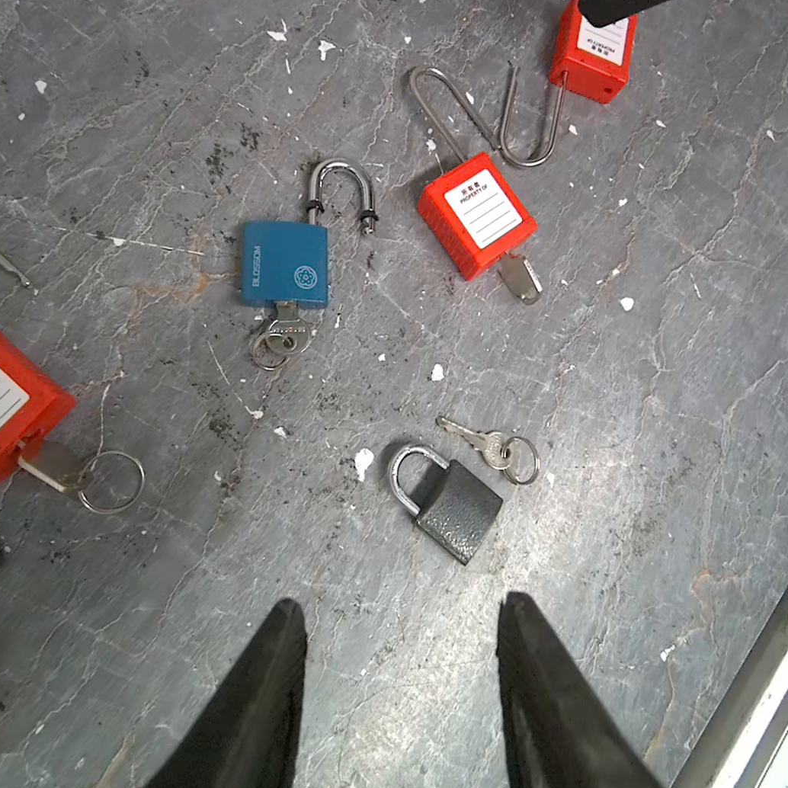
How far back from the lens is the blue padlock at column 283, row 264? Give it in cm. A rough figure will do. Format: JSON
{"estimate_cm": 22}
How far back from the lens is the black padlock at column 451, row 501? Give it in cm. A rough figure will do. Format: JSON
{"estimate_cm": 22}
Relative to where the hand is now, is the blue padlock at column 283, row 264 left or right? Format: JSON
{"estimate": "left"}
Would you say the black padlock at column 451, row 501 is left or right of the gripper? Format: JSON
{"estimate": "right"}
